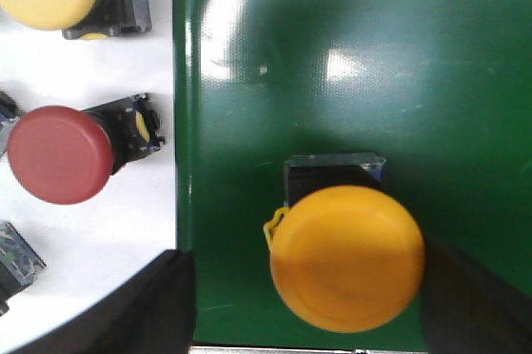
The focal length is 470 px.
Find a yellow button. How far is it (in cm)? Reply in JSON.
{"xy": [347, 253], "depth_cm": 11.9}
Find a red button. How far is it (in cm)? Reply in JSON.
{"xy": [60, 150], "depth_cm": 17.5}
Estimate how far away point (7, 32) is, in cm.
23.4
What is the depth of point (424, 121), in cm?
17.9
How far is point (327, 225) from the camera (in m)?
0.119
